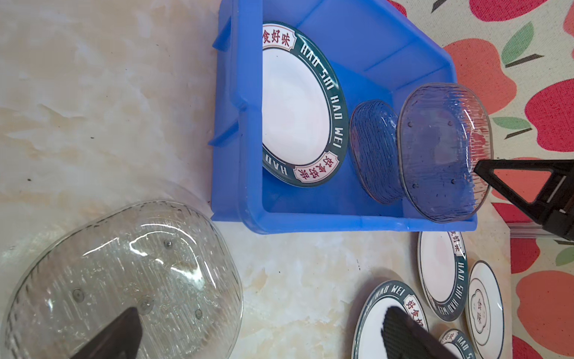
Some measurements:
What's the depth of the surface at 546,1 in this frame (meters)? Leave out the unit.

0.404

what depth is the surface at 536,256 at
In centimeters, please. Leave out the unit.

77.3

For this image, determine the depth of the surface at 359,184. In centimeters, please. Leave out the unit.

37.1

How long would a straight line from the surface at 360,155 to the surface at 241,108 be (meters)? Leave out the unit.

0.250

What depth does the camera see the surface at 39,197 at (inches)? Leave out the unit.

6.1

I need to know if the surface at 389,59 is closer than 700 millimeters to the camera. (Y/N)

Y

